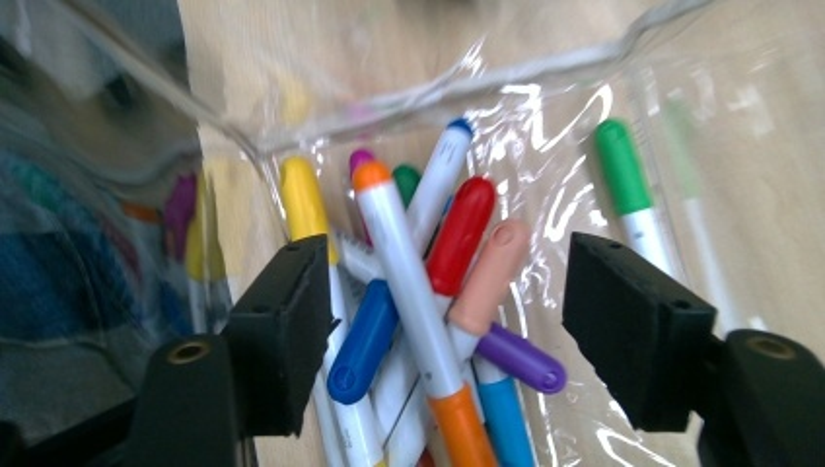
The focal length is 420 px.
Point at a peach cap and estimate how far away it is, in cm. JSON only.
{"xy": [487, 271], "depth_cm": 16.4}
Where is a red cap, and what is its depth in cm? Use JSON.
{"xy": [462, 234], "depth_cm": 16.0}
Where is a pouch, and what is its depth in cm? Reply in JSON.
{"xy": [545, 107], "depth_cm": 21.8}
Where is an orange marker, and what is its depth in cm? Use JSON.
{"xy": [409, 283], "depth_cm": 15.8}
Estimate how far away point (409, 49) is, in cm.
22.0
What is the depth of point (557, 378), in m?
0.180
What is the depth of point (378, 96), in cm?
21.7
